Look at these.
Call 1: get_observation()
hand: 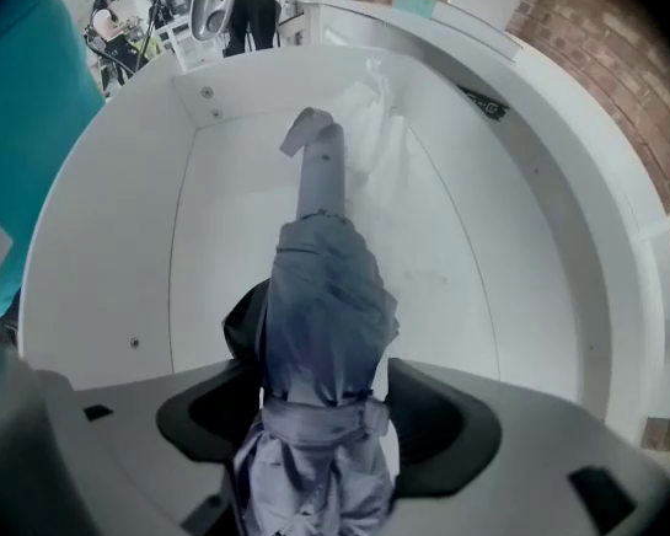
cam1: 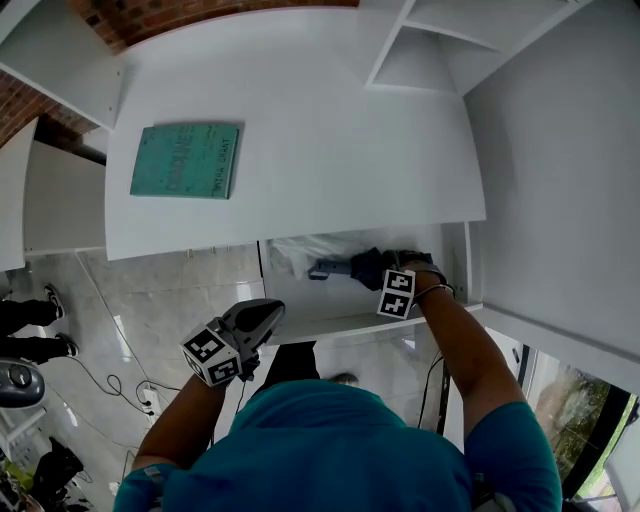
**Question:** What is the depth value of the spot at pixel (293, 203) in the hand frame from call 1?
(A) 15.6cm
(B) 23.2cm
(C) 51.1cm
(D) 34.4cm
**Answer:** (A)

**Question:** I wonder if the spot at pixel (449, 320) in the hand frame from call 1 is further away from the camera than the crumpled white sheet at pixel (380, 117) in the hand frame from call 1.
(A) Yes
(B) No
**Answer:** (B)

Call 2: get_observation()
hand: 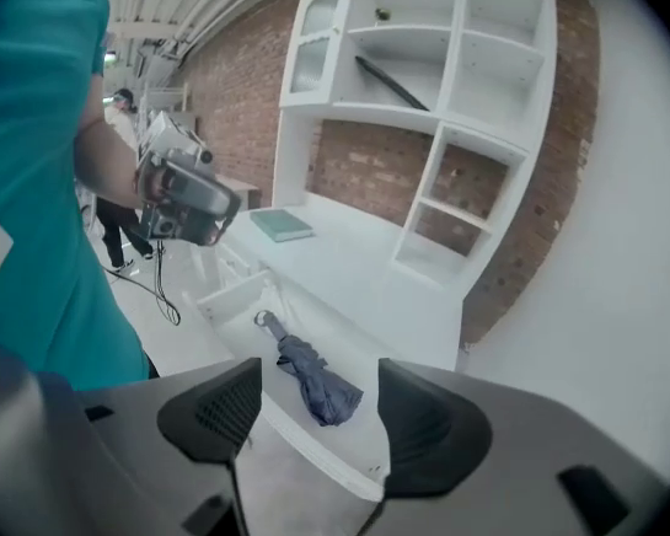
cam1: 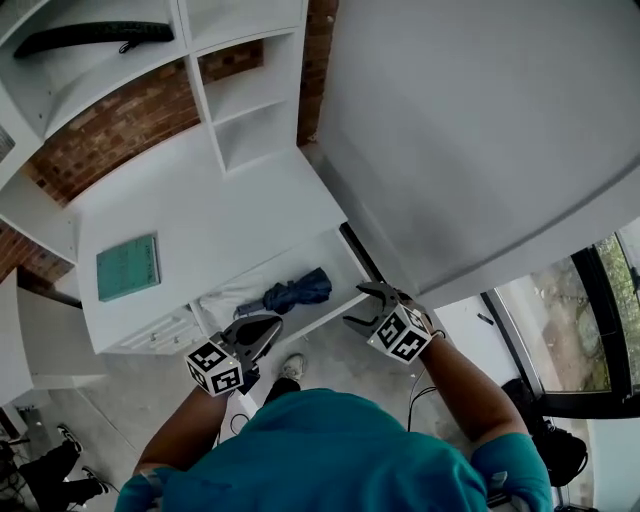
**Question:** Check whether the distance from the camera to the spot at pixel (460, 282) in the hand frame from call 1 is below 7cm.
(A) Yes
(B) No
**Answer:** (B)

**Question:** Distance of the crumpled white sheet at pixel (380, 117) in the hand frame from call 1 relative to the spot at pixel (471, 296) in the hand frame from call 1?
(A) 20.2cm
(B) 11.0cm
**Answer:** (A)

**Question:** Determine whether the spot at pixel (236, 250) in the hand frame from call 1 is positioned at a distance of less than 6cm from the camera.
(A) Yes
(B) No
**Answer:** (B)

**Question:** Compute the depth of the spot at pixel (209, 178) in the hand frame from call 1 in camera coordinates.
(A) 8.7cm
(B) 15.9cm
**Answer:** (B)

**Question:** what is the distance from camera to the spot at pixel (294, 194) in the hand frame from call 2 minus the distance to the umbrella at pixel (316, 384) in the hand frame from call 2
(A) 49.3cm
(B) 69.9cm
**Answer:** (B)

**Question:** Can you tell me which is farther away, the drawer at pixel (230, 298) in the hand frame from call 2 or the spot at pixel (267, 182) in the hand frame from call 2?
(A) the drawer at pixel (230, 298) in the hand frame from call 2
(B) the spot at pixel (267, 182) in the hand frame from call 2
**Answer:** (B)

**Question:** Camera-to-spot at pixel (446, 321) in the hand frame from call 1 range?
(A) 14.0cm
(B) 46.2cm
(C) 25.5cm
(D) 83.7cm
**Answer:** (A)

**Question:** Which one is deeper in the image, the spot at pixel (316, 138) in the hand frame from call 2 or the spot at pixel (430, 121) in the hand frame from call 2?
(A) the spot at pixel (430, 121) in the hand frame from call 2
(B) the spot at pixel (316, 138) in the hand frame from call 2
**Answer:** (B)

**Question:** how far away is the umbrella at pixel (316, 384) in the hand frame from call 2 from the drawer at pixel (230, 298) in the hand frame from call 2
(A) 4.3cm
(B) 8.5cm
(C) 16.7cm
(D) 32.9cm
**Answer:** (D)

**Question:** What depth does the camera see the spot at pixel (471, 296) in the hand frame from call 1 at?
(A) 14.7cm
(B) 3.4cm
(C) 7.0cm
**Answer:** (A)

